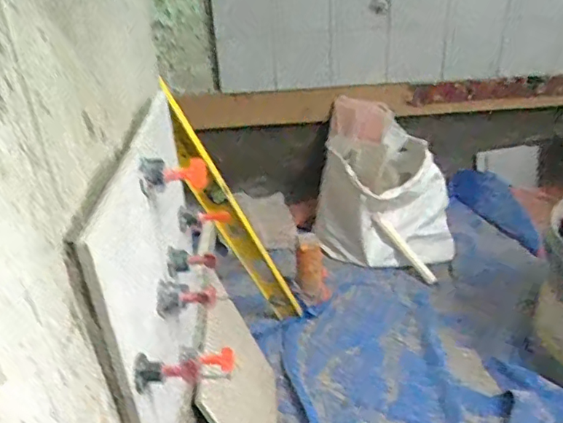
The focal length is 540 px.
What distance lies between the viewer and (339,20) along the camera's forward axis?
139.4 centimetres

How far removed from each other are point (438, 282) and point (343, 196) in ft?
1.088

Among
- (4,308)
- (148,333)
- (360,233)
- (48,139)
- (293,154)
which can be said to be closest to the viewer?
(4,308)

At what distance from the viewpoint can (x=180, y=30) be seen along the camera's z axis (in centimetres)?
141.5

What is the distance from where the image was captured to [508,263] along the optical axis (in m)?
1.431

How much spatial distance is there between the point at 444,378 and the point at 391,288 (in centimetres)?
30.0

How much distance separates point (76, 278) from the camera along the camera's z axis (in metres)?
0.366

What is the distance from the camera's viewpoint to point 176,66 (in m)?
1.470

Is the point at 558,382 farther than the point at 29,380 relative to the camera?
Yes

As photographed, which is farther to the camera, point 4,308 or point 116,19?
point 116,19

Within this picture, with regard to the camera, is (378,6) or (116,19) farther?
(378,6)

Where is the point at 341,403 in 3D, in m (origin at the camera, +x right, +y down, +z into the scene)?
(0.119, 0.381, 1.073)

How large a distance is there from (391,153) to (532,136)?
0.466 metres

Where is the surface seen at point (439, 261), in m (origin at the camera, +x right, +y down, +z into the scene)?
(0.403, 0.127, 1.384)

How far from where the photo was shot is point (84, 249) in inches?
14.03

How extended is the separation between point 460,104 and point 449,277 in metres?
0.434

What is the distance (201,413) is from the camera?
74.8 cm

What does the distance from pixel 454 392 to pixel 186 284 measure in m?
0.723

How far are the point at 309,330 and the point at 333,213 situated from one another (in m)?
0.333

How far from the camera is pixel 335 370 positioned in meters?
1.158

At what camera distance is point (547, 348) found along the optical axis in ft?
3.463

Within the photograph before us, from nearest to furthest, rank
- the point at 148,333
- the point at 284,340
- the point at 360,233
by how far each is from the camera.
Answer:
the point at 148,333 → the point at 284,340 → the point at 360,233

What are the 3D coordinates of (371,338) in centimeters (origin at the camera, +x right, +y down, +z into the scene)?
(20.4, 28.6, 122.5)
